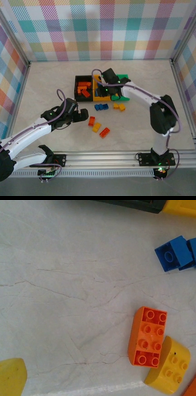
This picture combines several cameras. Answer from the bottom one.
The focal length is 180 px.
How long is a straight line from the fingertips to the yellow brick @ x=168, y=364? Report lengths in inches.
It measures 5.1 inches.
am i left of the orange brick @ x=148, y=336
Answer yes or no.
Yes.
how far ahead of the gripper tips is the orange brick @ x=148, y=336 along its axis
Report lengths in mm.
88 millimeters.
